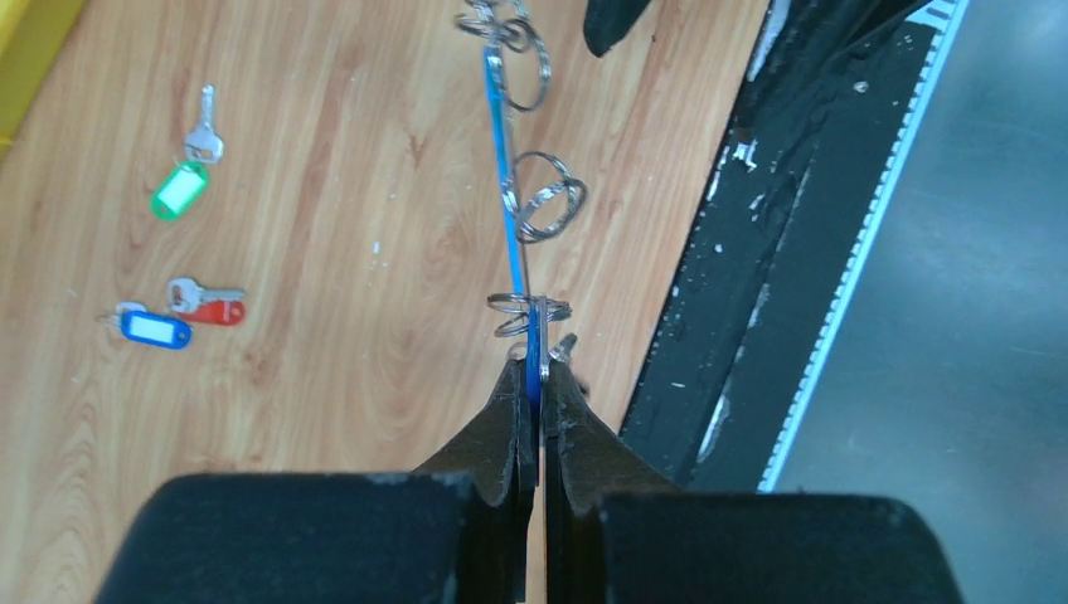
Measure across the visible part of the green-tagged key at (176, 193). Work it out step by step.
Actual size ~ 4.8 cm
Edge pixels: (157, 216), (202, 165)
Size in pixels = sqrt((202 - 157)**2 + (216 - 165)**2) = 68 px
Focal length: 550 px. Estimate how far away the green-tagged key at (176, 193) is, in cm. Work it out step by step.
Depth = focal length * actual size / size in pixels = 550 * 4.8 / 68 = 38.8 cm
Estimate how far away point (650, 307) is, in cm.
40.4
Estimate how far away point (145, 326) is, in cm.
38.5
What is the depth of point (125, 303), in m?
0.386
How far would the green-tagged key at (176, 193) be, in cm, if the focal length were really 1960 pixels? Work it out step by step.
Depth = focal length * actual size / size in pixels = 1960 * 4.8 / 68 = 138.4 cm
